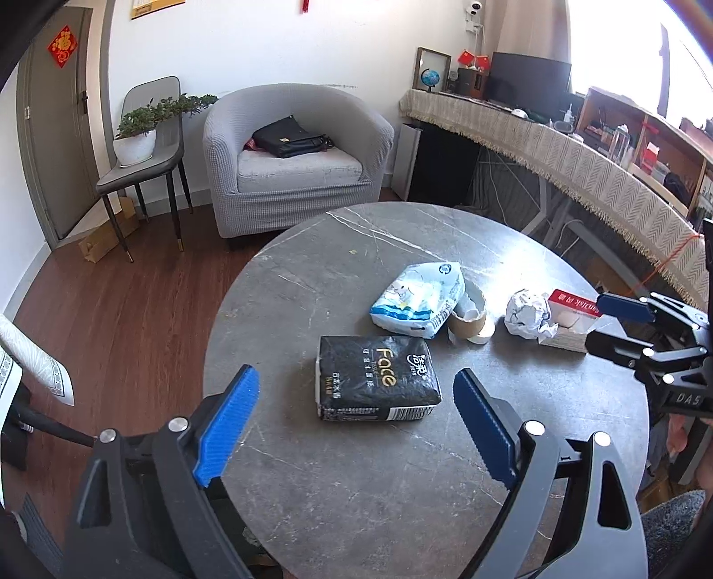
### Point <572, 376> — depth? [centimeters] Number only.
19.0

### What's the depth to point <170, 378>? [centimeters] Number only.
65.9

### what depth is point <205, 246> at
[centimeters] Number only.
112.3

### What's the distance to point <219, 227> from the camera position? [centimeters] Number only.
96.4

